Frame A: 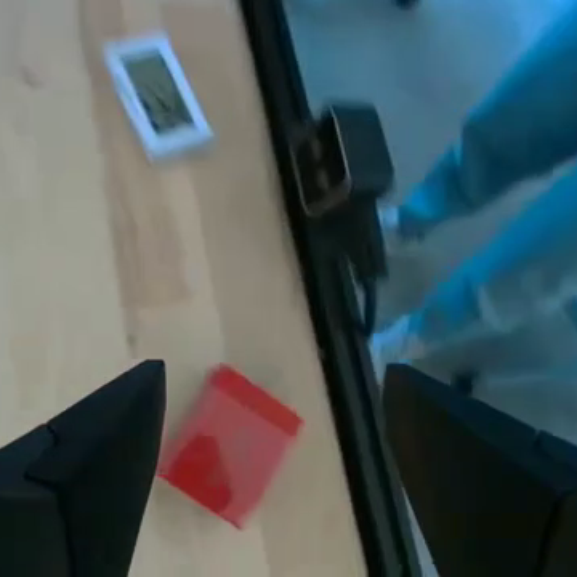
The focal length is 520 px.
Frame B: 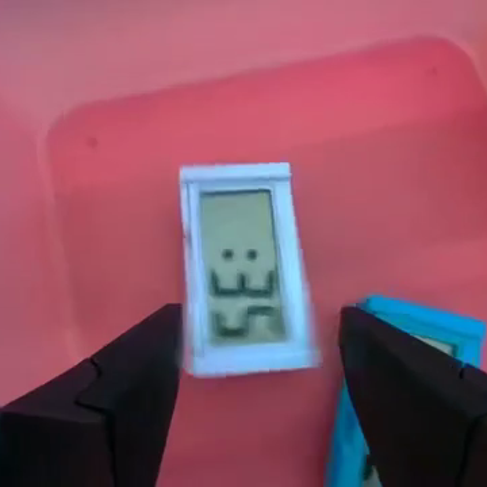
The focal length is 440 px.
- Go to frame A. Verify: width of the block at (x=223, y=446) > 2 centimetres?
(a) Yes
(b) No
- (a)
